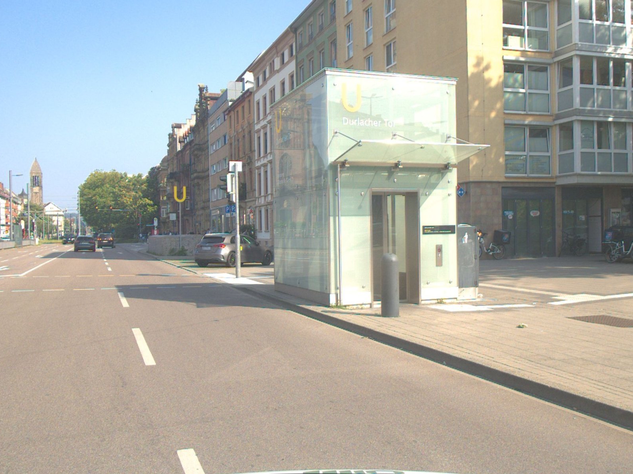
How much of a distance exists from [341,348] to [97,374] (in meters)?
3.21

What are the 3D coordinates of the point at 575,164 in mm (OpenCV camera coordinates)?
(11375, -3052, 28002)

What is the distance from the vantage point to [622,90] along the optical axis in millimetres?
28685

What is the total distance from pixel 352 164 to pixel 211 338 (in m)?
4.16

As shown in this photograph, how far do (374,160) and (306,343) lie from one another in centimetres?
403

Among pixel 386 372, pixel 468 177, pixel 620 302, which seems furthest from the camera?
pixel 468 177

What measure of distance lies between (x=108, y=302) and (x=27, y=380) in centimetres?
776

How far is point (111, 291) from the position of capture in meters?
17.0

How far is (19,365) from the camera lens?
7807 millimetres

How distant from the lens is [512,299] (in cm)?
1398

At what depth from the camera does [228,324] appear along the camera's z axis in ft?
36.5

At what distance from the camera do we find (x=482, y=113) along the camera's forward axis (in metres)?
27.8

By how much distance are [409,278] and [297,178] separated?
3.03 metres

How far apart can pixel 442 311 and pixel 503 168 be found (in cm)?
1762

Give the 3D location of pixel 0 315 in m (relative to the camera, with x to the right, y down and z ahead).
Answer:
(-6.14, 1.44, 12.45)

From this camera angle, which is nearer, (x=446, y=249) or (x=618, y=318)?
(x=618, y=318)

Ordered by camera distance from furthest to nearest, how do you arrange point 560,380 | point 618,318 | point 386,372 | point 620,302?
point 620,302 > point 618,318 > point 386,372 > point 560,380

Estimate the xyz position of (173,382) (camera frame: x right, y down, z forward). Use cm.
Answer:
(-153, 149, 686)

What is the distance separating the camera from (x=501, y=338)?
873 cm

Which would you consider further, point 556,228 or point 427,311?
point 556,228

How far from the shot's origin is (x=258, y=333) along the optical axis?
10060mm

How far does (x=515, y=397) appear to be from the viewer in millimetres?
6157
